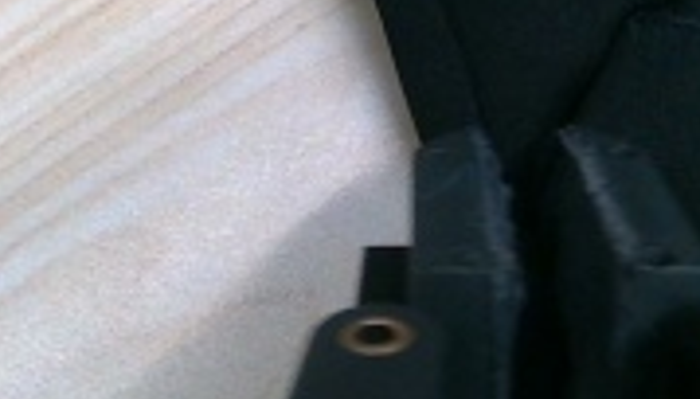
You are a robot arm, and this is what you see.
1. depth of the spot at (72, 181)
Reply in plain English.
0.118 meters, roughly.
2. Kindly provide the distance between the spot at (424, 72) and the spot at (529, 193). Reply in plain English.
Estimated: 0.020 meters.
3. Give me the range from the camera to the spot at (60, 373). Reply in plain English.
Roughly 0.109 meters.
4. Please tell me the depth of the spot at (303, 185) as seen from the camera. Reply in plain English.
Depth: 0.118 meters.
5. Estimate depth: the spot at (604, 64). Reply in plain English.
I'd estimate 0.096 meters.
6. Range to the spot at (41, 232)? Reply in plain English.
The spot at (41, 232) sits about 0.115 meters away.
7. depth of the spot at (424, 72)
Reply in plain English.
Its depth is about 0.101 meters.
